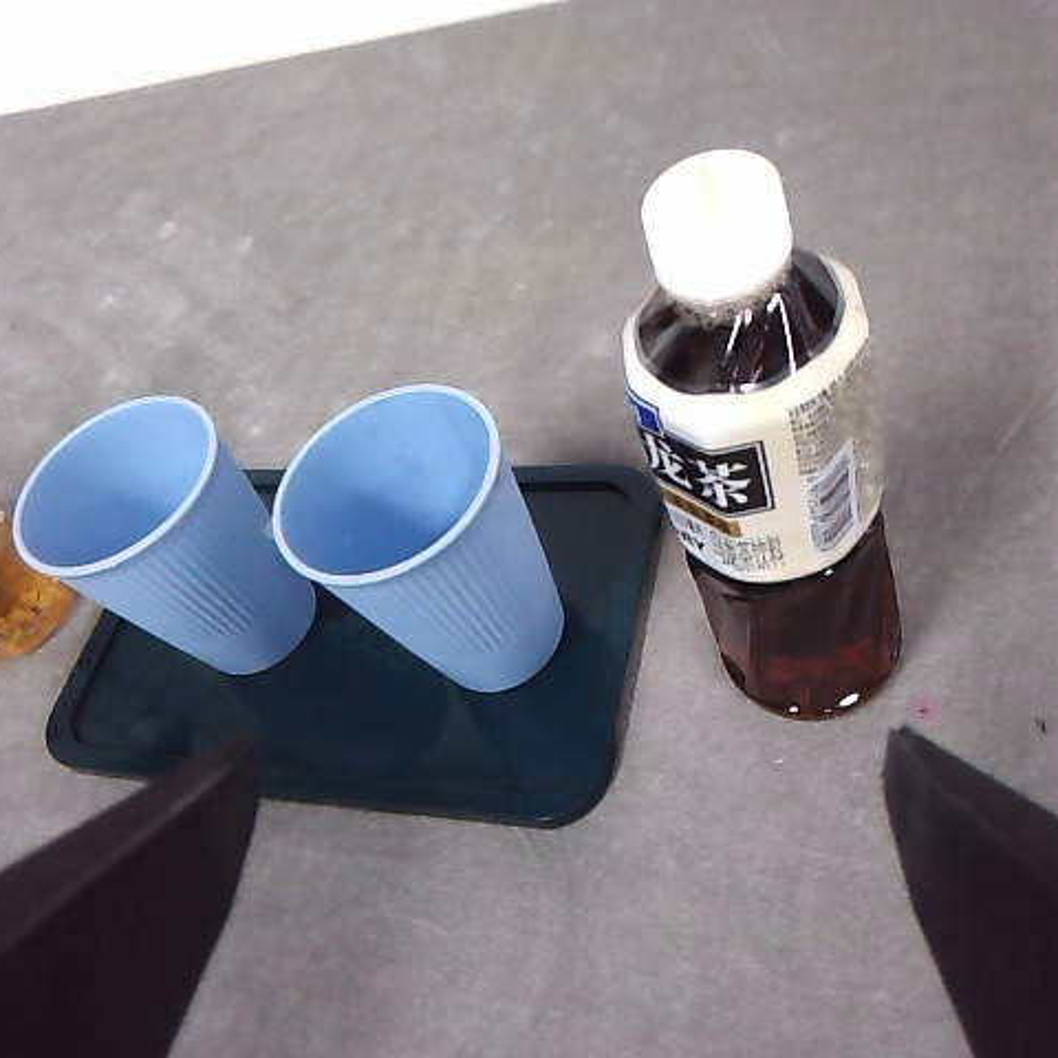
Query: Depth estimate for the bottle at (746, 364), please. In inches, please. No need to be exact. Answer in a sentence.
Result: I'd estimate 9 in.
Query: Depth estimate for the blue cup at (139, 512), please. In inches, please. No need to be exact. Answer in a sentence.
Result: I'd estimate 16 in.
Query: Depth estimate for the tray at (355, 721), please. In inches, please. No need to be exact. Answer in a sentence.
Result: I'd estimate 16 in.
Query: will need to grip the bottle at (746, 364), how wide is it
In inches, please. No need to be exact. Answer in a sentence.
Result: I'd say 2 in.
